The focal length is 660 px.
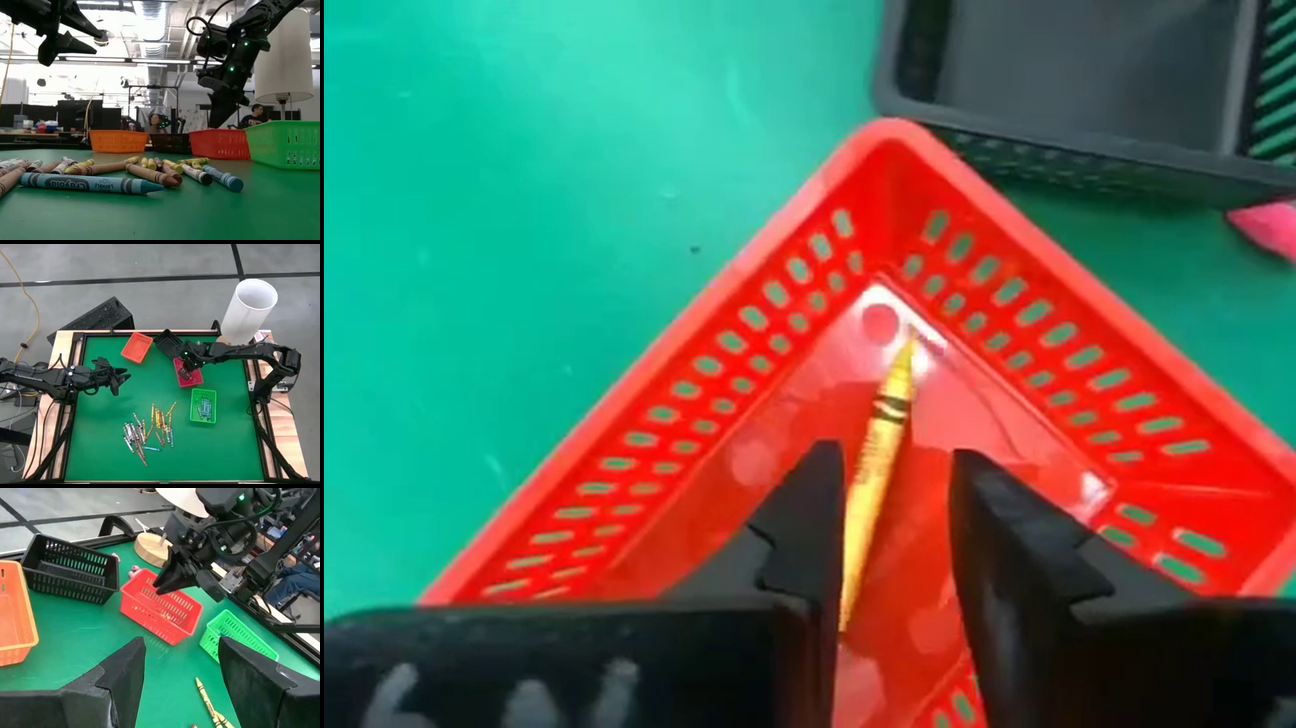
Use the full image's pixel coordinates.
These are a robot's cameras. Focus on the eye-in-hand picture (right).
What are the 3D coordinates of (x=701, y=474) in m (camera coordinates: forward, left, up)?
(0.176, 0.029, -0.029)

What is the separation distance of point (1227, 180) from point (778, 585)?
126 mm

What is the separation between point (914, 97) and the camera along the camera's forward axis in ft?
0.564

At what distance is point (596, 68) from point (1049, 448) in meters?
0.171

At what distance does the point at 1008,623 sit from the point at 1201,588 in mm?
67

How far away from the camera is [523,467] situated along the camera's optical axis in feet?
0.602

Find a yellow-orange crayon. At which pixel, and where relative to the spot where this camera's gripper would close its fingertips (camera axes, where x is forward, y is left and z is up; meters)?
(876, 469), offset (0.054, -0.002, -0.007)

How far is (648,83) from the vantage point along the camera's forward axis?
199 mm

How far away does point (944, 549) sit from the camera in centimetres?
16.7

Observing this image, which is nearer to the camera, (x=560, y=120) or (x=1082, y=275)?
(x=1082, y=275)

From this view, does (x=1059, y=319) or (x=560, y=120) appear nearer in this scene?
(x=1059, y=319)

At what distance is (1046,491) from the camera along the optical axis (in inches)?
6.54

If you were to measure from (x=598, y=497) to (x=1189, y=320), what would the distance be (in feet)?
0.512

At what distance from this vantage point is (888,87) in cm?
13.6

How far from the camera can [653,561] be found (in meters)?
0.175

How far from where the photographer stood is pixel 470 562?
124 millimetres

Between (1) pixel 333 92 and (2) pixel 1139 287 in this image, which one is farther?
(1) pixel 333 92

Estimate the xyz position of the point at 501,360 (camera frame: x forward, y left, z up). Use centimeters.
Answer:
(18.9, 8.7, 0.1)
